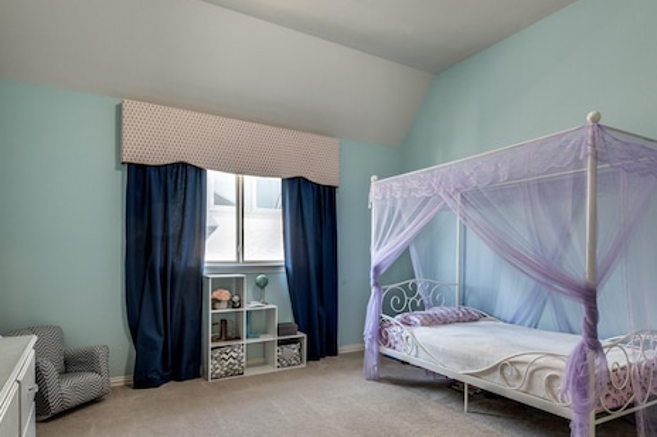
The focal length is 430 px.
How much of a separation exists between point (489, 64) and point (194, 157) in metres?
3.26

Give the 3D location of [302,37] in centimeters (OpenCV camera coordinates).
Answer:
(-25, -181, 441)

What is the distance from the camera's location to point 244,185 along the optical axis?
4.95 meters

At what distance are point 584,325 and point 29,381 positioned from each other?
2.85 m

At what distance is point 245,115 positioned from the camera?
486 cm

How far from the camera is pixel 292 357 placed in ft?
15.6

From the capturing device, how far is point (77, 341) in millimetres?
3987

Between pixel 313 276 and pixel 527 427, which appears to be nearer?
pixel 527 427

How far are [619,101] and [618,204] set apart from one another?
1.09m

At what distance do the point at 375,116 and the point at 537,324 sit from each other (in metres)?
3.09

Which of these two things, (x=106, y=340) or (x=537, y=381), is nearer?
(x=537, y=381)

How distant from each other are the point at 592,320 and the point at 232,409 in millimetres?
2747

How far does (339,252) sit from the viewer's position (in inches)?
213

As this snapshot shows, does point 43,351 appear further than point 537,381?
Yes

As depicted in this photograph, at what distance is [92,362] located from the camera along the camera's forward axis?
373 centimetres

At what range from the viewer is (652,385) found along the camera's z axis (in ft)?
8.66

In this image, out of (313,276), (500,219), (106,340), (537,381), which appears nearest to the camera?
(537,381)

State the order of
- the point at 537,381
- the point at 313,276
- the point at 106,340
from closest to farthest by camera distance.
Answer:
the point at 537,381 < the point at 106,340 < the point at 313,276

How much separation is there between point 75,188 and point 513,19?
4349mm

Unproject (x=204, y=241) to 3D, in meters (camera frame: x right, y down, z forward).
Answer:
(-1.26, 0.24, 4.47)

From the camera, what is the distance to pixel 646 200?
9.25 ft

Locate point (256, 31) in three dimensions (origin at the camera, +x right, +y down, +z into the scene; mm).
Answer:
(-669, -1772, 4221)

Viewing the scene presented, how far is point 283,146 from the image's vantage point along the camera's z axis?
4.99 meters
